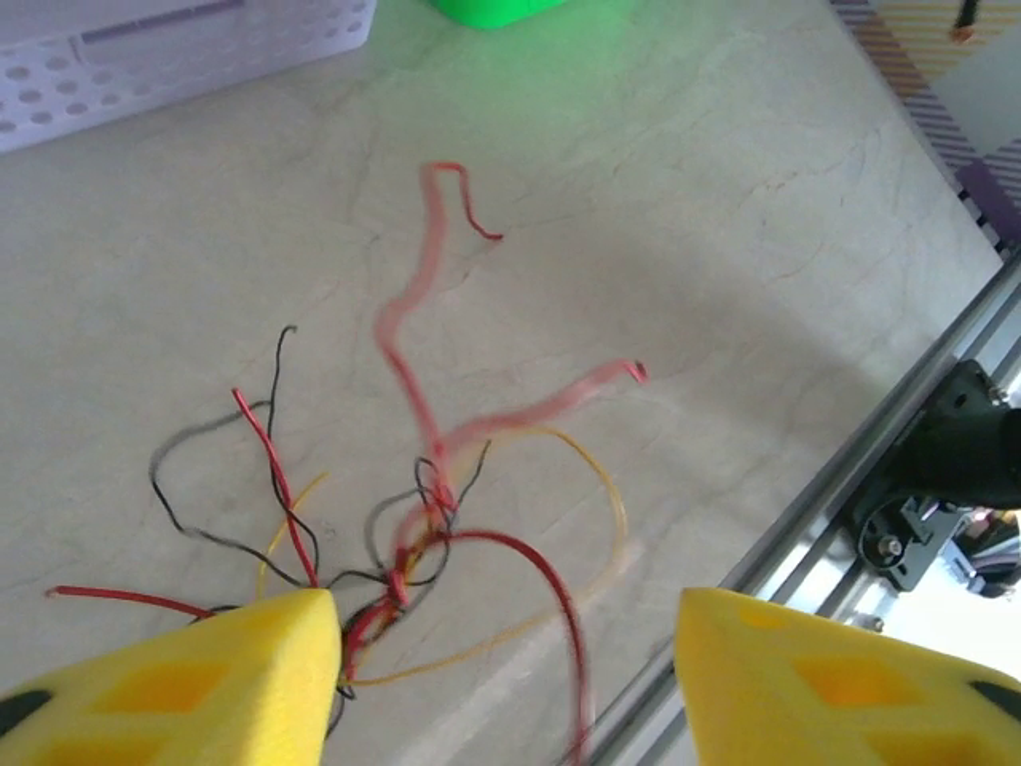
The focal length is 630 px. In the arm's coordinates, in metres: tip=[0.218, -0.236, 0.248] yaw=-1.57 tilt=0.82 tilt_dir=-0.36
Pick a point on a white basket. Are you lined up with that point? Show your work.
White basket: at (86, 63)
Going straight down, the gripper lands at: (334, 591)
Gap right in the picture ≈ -0.124 m
Gap up in the picture ≈ 0.216 m
Picture right, in the arm's axes = (cos(yaw), sin(yaw)) = (cos(-1.57), sin(-1.57)) = (0.001, -1.000)
Picture up, in the arm's axes = (-sin(yaw), cos(yaw)) = (1.000, 0.001)
Move = gap right · picture right + gap up · picture up = -0.124 · (0.001, -1.000) + 0.216 · (1.000, 0.001) = (0.216, 0.124) m
Target = tip + move = (0.218, -0.236) + (0.216, 0.124) = (0.434, -0.112) m
Distance to move = √(0.216² + 0.124²) = 0.249 m
Lined up (within 0.02 m)? 0.249 ≥ 0.02, so no
